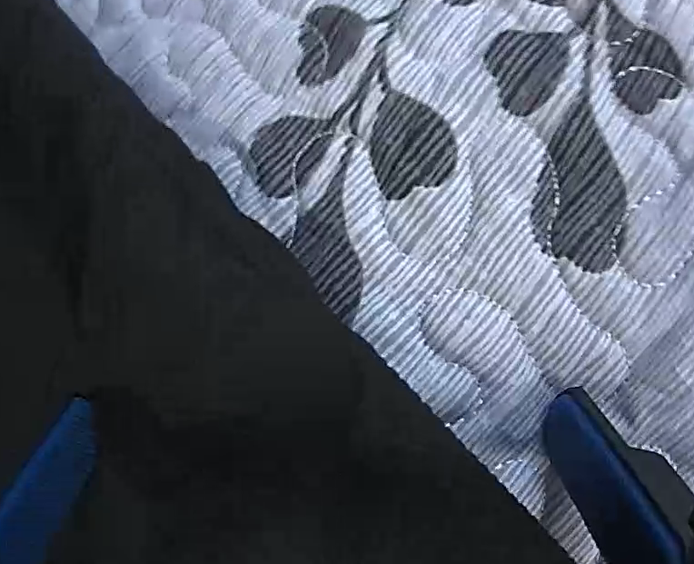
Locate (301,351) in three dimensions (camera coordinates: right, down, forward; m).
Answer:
(-0.010, 0.015, 0.117)

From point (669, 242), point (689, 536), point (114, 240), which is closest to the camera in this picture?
point (689, 536)

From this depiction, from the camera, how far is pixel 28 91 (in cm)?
14.0

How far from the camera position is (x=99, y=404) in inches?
4.69

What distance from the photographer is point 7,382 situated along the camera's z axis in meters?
0.12

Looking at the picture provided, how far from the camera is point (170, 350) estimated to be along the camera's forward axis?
120 millimetres

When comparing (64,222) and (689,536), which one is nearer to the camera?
(689,536)

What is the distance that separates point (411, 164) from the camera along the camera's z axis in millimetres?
113

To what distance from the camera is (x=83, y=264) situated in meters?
0.13

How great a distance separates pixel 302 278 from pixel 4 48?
0.13m

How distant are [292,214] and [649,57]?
86mm

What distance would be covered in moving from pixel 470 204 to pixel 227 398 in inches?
2.56

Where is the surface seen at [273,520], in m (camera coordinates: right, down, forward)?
(-0.015, 0.051, 0.110)

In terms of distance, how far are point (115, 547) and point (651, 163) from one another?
0.14 metres

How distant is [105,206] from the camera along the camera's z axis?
0.422 ft

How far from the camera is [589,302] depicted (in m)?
0.10

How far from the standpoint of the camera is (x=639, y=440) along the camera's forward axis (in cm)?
9.7

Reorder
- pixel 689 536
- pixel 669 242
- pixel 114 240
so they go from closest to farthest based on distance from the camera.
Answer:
pixel 689 536 < pixel 669 242 < pixel 114 240

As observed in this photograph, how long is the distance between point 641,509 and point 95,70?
6.46 inches

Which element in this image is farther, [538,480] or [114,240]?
[114,240]

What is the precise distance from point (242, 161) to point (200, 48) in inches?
1.37

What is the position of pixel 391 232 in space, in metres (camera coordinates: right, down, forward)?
(0.009, -0.010, 0.114)

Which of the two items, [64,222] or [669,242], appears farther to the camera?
[64,222]
